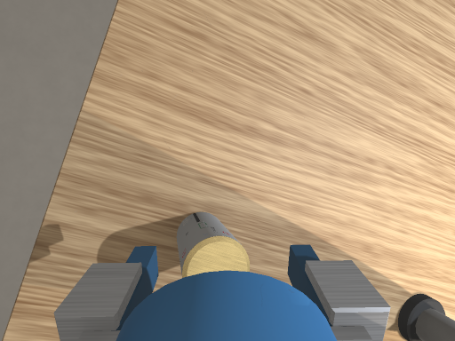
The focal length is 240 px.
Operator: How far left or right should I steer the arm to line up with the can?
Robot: 1.3 centimetres to the left.
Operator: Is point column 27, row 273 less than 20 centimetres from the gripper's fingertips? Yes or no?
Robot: No.
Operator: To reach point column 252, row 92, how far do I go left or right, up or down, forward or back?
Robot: 4.7 centimetres to the right, 9.5 centimetres up, 26.0 centimetres forward.
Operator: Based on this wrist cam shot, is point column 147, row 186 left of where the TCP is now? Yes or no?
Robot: Yes.
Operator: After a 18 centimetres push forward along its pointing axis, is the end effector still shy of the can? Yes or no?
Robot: No.
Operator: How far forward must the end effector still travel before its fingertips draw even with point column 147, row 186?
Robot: 19.7 centimetres.
